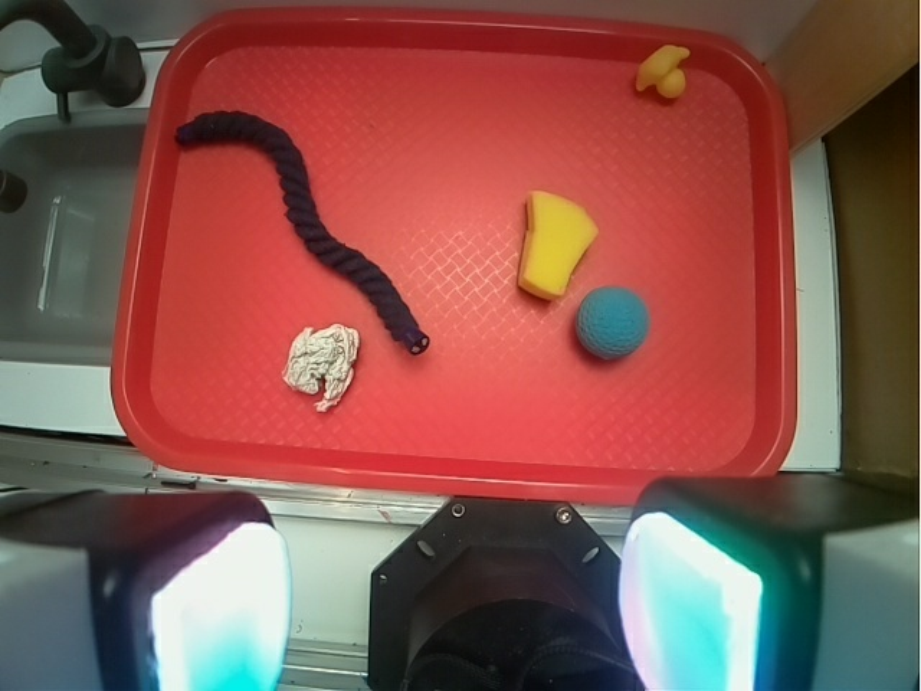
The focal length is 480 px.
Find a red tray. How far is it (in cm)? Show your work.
Location: (426, 118)
Endpoints: (131, 233), (792, 273)
Size in pixels = √((792 - 131)² + (273 - 233)²) = 662 px
Actual size ≈ 42.8 cm
Distance = focal length · actual size / size in pixels = 480 · 42.8 / 662 = 31.0 cm
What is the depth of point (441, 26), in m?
0.317
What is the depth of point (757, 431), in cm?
29.4
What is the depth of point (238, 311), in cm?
30.7
